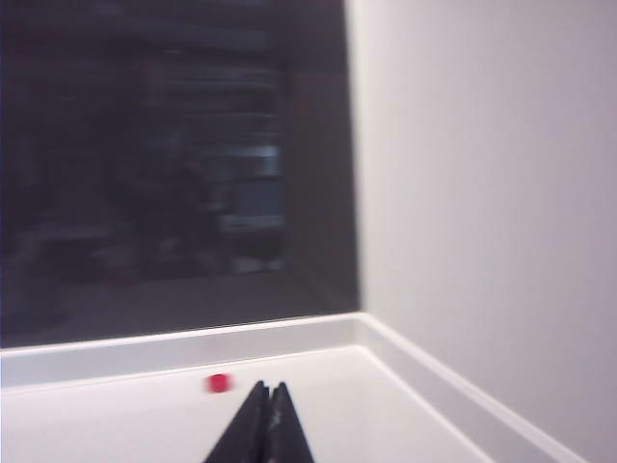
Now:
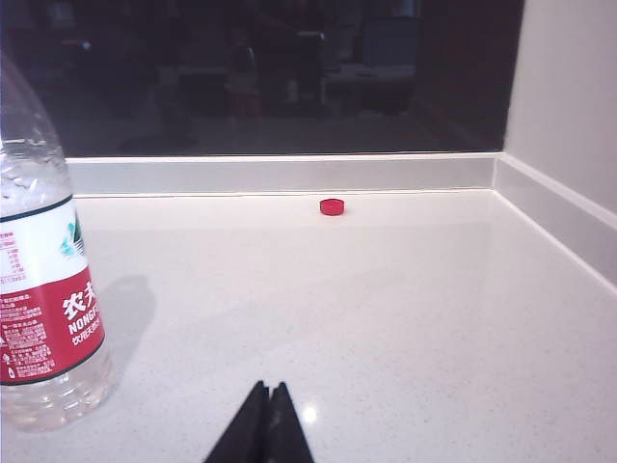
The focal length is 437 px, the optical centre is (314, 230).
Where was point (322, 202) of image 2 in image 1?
[208, 378]
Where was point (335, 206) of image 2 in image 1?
[221, 382]
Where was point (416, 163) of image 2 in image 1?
[292, 329]
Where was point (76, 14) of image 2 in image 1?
out of view
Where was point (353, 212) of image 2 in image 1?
[239, 385]
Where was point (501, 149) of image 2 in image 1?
[359, 309]
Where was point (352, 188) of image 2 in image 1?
[235, 358]
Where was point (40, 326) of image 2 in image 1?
out of view
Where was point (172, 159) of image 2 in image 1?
[42, 351]
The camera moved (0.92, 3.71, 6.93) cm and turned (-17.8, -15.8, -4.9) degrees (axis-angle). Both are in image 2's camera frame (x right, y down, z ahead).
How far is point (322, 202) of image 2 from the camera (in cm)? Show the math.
In image 1: (208, 378)
Lens distortion: small
Corrected for the turn = (208, 378) rotated by (17.8, 15.8, 4.9) degrees = (328, 230)
Disparity in y = 230 - 202 = 28 px
Pixels from centre = 230 - 230 = 0 px
Depth = (focal length × move down - pixels from centre × move ahead) / disparity = (437 × 3.71 - 0 × 6.93) / 28 = (1621.27 - 0) / 28 = 1621.27 / 28 = 57.9 cm
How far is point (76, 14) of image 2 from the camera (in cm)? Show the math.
In image 1: out of view, so can't triangulate
Depth ≈ 55.5 cm
